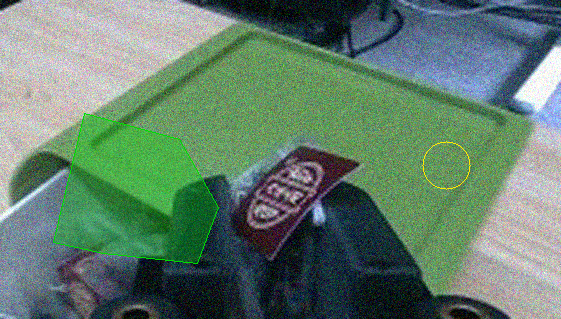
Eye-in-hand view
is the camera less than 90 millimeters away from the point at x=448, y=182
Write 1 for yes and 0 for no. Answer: 0
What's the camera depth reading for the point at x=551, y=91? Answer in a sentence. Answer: From the lens, the point at x=551, y=91 is about 1591 millimeters away.
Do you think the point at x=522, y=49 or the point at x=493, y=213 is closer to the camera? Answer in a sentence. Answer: Comparing how far the point at x=522, y=49 and the point at x=493, y=213 are from the camera, the nearer is the point at x=493, y=213.
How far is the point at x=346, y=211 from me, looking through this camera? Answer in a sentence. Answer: The camera is separated from the point at x=346, y=211 by 93 millimeters.
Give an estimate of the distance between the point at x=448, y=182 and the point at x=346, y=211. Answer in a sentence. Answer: The Euclidean distance from the point at x=448, y=182 to the point at x=346, y=211 measures 119 millimeters.
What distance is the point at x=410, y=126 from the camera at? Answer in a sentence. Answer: The camera depth at the point at x=410, y=126 is 229 millimeters.
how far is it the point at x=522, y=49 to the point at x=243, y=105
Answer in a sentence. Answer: A string stretched from the point at x=522, y=49 to the point at x=243, y=105 would measure 1736 millimeters.
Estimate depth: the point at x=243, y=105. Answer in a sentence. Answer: Along the camera's viewing axis, the point at x=243, y=105 is 233 millimeters out.
